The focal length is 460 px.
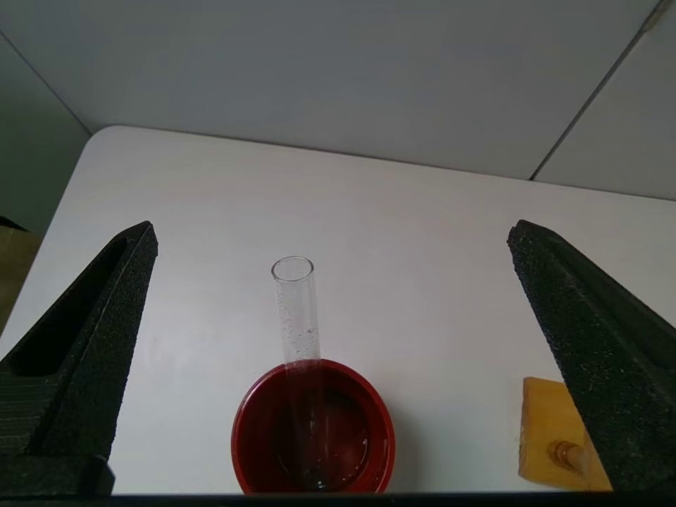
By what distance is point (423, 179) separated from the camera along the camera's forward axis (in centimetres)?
38.8

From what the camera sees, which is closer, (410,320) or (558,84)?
(558,84)

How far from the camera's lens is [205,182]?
390 mm

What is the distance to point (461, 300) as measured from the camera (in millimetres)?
350

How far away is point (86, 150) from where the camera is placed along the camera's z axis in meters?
0.41

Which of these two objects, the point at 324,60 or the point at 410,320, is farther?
the point at 410,320

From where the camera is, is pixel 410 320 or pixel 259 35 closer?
pixel 259 35

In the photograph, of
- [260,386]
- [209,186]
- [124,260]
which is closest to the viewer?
[124,260]

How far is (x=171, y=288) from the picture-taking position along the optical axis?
35.4cm

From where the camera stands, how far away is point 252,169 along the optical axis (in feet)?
1.29

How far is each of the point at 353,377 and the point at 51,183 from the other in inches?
22.61

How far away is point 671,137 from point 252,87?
28.5cm

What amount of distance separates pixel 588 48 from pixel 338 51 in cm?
14.0

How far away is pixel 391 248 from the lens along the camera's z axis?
366mm

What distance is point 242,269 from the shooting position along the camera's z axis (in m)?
0.36

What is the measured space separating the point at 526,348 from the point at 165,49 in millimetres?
333

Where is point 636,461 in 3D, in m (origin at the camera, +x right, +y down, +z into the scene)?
(0.049, 0.034, 0.079)

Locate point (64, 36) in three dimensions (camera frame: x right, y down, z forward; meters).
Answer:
(-0.199, -0.158, 0.311)

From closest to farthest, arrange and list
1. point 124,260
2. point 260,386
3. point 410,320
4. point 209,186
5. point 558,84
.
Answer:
point 124,260 < point 260,386 < point 558,84 < point 410,320 < point 209,186

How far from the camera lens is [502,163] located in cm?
37.2

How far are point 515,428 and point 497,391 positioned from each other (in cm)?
2.6

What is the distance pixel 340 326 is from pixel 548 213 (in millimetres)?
189

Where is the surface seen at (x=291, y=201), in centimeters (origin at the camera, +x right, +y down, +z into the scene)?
(-4.0, -4.4, 38.3)
